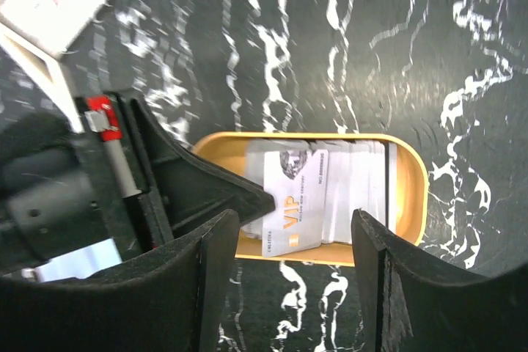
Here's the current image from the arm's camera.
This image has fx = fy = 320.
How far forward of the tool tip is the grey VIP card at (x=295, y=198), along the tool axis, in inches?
2.8 inches
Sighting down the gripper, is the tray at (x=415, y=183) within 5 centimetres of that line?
no
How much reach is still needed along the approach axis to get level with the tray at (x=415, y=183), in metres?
0.078 metres
